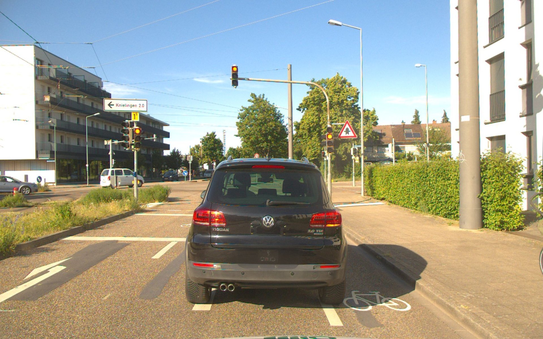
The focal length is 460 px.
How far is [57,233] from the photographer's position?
10134 mm

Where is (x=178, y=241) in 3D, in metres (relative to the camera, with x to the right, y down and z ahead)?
(-2.11, 1.54, 9.87)

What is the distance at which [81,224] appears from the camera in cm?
1132

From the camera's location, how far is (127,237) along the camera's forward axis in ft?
33.6

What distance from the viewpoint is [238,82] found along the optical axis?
19.4 m

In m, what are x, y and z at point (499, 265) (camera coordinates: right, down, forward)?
(3.30, 1.40, 6.76)

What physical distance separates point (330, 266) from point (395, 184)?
13746mm

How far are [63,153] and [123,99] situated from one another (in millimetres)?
44981

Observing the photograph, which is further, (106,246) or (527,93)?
(527,93)

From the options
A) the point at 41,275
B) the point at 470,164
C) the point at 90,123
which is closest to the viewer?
the point at 41,275

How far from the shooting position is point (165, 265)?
7344 millimetres

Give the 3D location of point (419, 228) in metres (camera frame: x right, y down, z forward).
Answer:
(3.47, 1.42, 11.05)

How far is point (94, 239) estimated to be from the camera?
974 centimetres

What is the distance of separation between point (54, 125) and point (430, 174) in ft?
187

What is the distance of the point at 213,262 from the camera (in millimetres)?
4829

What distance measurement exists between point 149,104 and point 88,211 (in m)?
7.18

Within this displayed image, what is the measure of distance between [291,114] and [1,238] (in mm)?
44267

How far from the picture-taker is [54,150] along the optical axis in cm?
5974

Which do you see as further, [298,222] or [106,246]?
[106,246]

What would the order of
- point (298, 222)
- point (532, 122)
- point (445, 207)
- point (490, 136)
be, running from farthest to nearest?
point (490, 136) → point (532, 122) → point (445, 207) → point (298, 222)

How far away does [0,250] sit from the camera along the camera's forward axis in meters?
7.72

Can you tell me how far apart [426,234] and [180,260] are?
5.39 metres

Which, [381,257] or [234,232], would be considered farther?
[381,257]
